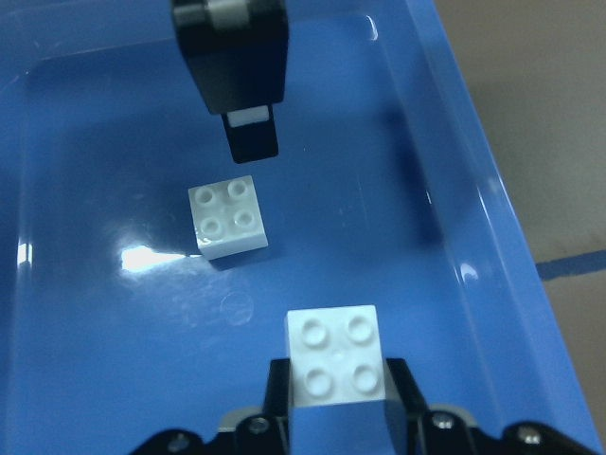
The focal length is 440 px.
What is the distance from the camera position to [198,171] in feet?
0.790

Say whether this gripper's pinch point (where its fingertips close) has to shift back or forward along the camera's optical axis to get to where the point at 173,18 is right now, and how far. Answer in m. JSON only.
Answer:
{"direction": "back", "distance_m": 0.056}

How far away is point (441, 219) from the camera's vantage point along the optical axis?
9.00 inches

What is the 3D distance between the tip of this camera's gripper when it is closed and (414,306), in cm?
7.0

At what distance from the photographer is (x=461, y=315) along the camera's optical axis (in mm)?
212

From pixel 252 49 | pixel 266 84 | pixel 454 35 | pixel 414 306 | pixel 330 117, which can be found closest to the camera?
pixel 252 49

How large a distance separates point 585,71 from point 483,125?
0.254 ft

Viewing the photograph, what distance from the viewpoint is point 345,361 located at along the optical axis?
0.150 m

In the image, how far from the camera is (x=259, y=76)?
12.9 cm

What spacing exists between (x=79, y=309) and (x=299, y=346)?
124 millimetres

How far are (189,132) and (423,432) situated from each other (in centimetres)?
19.9

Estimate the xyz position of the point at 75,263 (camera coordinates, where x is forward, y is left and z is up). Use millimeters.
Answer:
(222, 116, -18)

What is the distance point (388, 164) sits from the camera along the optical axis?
0.242m

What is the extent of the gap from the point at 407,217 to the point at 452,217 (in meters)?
0.022

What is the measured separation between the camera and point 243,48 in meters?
0.112

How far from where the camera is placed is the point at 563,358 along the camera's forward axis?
17.6cm

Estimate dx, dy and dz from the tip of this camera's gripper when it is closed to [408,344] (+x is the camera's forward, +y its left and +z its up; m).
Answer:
(0.047, -0.037, 0.003)

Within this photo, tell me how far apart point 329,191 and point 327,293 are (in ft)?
0.181

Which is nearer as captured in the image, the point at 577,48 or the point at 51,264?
the point at 51,264

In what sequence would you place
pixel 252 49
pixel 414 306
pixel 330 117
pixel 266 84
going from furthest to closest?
pixel 330 117, pixel 414 306, pixel 266 84, pixel 252 49

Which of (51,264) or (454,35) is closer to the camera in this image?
(51,264)

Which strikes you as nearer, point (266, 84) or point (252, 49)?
point (252, 49)

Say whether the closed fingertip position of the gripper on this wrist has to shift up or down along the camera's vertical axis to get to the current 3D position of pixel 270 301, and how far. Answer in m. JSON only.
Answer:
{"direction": "up", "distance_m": 0.021}

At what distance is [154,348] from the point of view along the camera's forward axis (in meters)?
0.207

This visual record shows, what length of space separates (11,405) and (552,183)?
290 millimetres

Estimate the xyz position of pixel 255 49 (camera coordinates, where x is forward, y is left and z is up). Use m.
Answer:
(0.114, 0.013, 0.046)

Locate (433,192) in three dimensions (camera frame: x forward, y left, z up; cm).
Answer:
(23.4, -6.8, 1.8)
